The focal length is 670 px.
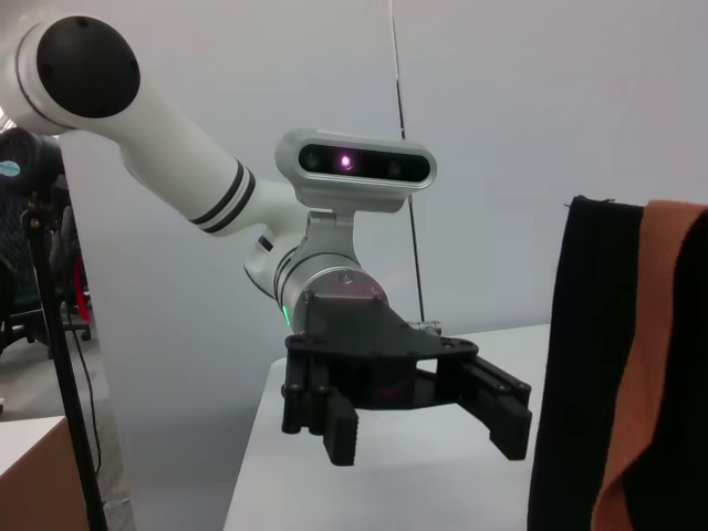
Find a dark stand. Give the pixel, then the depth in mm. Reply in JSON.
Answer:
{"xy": [55, 333], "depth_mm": 1623}

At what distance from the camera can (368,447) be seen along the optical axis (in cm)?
58.3

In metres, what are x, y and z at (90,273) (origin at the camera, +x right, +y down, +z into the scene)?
(-0.334, 0.008, 0.830)

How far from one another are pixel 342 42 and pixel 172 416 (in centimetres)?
51.1

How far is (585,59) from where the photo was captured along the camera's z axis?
78.9cm

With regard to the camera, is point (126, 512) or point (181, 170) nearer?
point (181, 170)

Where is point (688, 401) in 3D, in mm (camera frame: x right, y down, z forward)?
(123, 50, 254)

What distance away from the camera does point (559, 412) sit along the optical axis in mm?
315

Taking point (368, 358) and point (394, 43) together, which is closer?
point (368, 358)

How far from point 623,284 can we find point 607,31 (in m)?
0.61

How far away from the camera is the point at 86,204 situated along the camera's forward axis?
0.81 meters

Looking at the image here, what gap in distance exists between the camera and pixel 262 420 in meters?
0.66

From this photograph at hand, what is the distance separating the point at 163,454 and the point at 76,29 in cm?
61.3

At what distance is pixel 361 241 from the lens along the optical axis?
824 millimetres

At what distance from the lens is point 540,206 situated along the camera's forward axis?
822mm

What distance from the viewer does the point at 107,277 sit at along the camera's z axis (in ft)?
2.73

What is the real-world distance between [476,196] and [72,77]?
51.4 centimetres

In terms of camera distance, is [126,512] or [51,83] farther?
[126,512]
